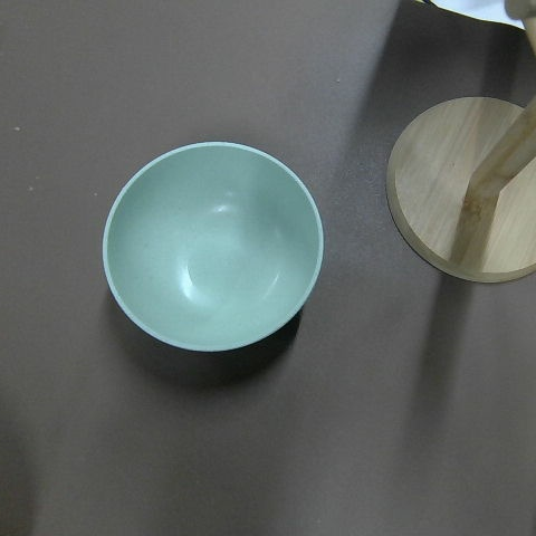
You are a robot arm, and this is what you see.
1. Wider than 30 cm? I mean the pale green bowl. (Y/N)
N
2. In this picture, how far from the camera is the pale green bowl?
36.9 cm
